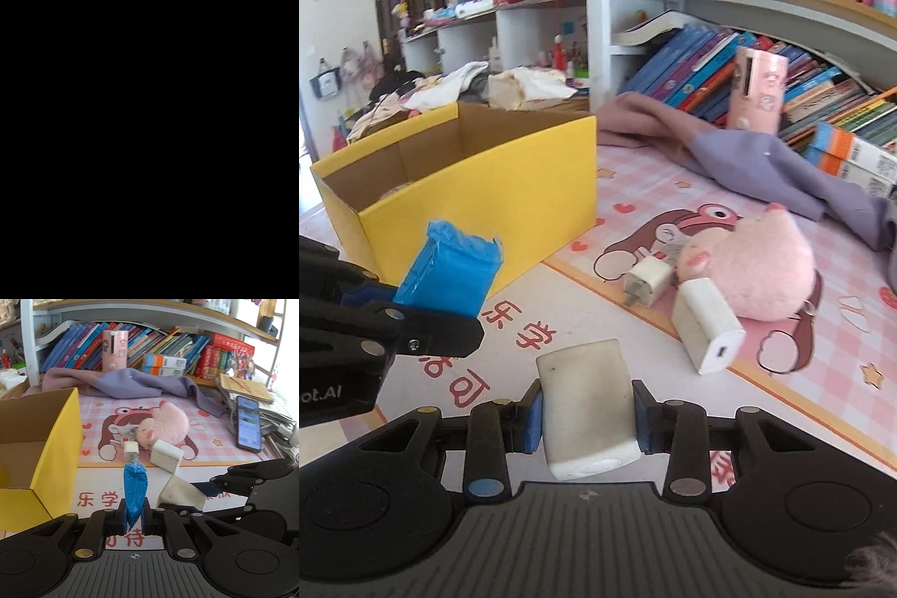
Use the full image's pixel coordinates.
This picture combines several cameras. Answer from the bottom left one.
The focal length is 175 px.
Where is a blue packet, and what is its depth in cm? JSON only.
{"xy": [134, 485], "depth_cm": 12.8}
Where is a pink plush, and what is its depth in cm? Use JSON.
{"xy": [166, 425], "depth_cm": 31.2}
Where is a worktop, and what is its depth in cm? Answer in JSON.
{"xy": [98, 479], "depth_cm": 28.8}
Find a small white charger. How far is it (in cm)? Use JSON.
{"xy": [131, 451], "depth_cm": 30.5}
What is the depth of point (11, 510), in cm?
14.5
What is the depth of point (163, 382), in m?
0.509
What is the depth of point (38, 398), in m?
0.271
